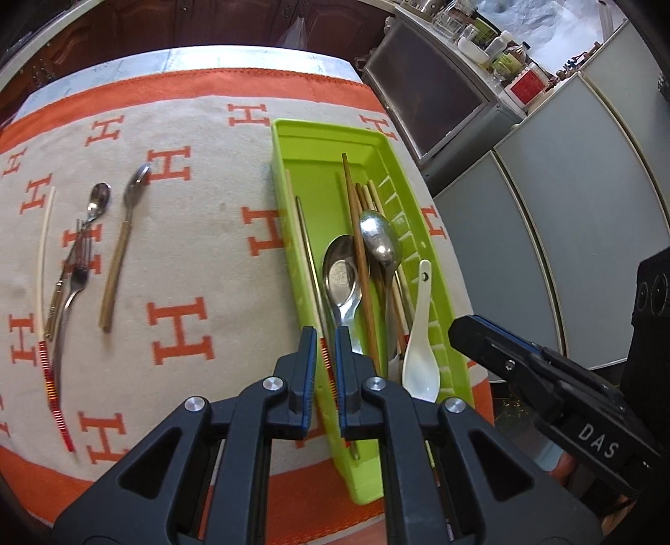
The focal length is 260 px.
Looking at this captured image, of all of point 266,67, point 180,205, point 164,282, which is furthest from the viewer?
point 266,67

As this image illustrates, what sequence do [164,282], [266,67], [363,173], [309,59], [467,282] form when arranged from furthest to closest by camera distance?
[467,282], [309,59], [266,67], [363,173], [164,282]

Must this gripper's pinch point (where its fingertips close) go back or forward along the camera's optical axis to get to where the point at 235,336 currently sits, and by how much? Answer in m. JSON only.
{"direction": "forward", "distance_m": 0.038}

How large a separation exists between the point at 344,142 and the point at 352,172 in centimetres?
3.6

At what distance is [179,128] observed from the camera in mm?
208

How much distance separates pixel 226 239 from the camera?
0.624 feet

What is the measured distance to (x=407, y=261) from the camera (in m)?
0.223

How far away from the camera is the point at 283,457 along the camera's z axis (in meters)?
0.146

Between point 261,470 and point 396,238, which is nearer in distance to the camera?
point 261,470

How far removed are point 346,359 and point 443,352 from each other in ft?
0.438

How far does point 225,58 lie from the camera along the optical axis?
0.914ft

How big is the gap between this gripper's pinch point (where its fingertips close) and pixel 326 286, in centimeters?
6.8

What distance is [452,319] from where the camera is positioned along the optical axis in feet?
0.596

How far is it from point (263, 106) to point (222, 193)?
0.138 meters

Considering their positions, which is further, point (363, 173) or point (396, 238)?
point (363, 173)

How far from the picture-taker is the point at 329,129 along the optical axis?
215mm

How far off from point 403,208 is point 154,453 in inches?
9.34

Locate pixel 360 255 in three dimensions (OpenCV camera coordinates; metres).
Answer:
(0.027, -0.007, 0.207)

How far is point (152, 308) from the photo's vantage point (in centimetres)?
15.2

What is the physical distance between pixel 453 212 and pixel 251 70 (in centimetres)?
59.4

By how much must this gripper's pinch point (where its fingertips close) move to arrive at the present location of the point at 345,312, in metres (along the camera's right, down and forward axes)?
(0.014, 0.001, 0.062)

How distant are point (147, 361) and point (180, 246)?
0.296ft

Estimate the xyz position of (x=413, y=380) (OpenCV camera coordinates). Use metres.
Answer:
(0.069, 0.093, 0.183)

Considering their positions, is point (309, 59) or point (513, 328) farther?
point (513, 328)

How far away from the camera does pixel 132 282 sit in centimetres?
15.1

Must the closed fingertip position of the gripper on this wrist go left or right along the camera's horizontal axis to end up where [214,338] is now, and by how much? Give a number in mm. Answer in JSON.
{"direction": "left", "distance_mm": 78}

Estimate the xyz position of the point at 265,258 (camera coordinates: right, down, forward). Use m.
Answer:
(-0.048, -0.005, 0.196)
